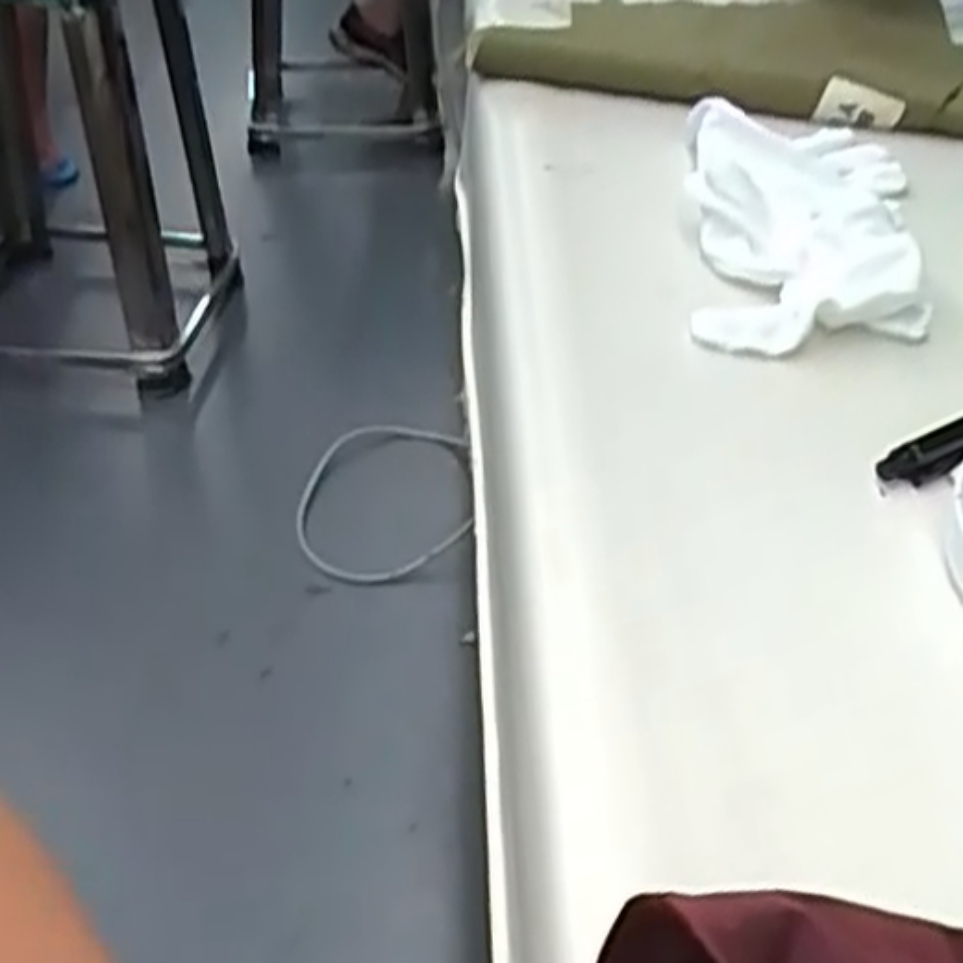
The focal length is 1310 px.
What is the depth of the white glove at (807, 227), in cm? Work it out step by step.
Edges: (725, 98), (725, 351)
Physical size: about 10.9 cm
Apparent size = 351 - 98 = 253 px
Depth = focal length * physical size / apparent size = 1310 * 10.9 / 253 = 56.4 cm
